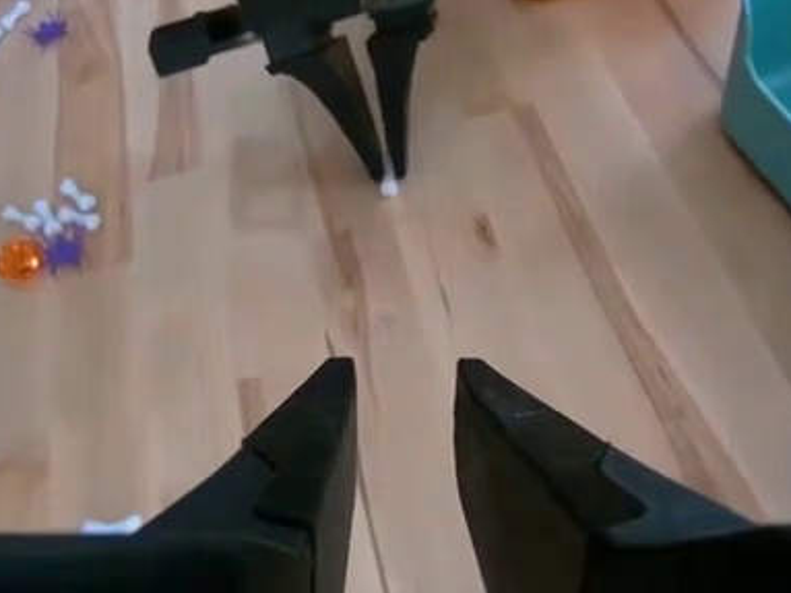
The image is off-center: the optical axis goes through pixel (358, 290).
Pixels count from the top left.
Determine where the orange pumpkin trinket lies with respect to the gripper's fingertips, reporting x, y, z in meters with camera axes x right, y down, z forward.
-0.182, -0.031, 0.236
